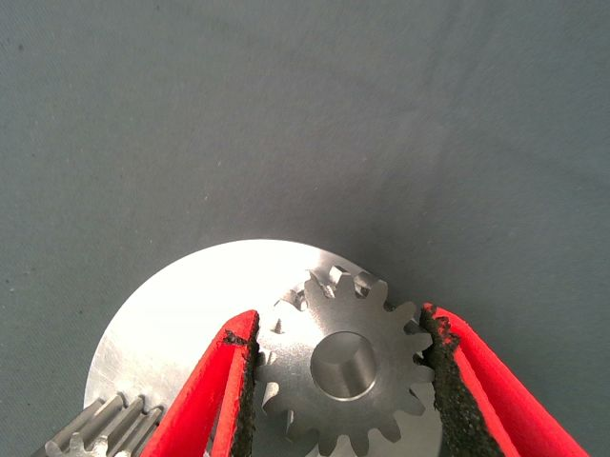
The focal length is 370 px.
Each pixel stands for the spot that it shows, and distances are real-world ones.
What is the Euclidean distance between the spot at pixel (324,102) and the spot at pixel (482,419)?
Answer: About 4.7 in.
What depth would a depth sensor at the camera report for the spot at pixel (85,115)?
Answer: About 5.4 in.
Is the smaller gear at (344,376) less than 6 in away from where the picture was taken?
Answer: Yes.
